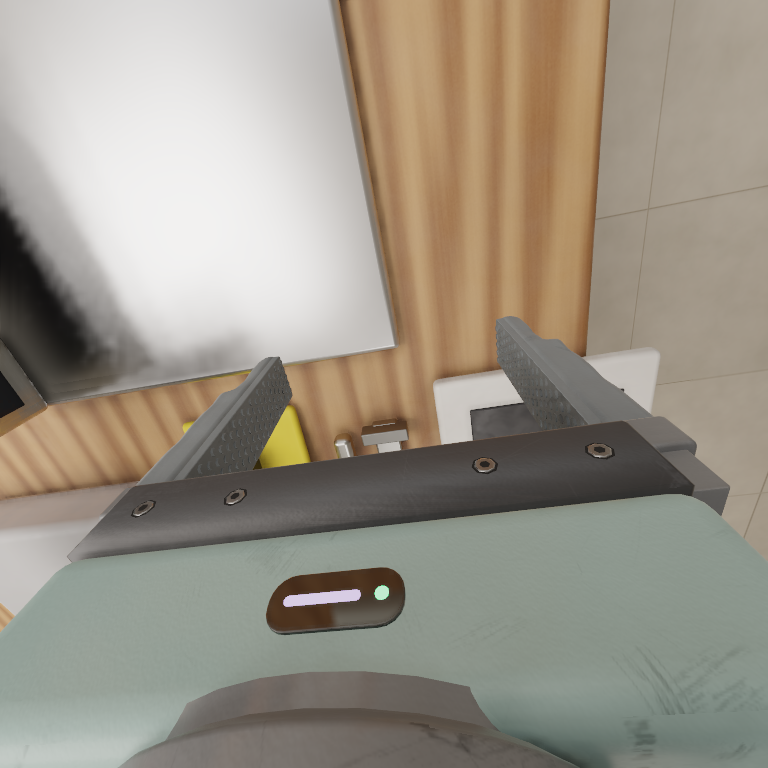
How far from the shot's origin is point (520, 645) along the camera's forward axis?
0.130 feet

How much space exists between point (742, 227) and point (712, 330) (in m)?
0.317

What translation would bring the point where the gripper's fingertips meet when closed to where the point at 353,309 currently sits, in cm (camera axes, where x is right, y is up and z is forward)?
(-3.6, 6.9, 20.7)

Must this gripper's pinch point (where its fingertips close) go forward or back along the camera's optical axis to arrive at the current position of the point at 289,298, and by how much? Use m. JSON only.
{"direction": "forward", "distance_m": 0.204}

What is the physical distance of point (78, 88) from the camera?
1.022 ft

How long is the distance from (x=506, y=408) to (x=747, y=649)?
414 mm

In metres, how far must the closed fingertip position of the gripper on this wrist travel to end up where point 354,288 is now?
0.219

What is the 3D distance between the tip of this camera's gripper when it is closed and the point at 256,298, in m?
0.262

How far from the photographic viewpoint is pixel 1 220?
1.191 feet

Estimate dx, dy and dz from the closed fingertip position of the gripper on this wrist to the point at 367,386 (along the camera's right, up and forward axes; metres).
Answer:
(-0.023, -0.016, 0.270)

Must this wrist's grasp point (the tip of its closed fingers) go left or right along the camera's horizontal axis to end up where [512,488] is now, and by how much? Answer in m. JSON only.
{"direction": "right", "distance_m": 0.020}

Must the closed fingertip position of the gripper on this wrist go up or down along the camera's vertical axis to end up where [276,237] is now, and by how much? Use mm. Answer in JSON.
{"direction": "up", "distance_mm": 136}

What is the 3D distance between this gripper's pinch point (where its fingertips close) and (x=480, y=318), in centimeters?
25.8

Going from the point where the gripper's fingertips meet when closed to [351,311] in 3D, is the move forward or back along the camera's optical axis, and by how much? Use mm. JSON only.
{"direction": "forward", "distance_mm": 208}

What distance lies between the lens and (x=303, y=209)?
0.349 meters

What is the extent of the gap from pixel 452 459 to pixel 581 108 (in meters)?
0.398

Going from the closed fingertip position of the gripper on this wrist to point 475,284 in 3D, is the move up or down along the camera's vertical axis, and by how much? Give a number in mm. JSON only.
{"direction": "up", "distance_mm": 97}

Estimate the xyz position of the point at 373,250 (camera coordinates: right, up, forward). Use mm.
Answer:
(-11, 136, 364)

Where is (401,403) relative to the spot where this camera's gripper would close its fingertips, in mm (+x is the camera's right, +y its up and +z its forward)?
(21, -38, 280)

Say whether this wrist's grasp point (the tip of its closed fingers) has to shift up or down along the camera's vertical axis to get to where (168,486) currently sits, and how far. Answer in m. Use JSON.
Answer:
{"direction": "down", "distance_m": 0.036}
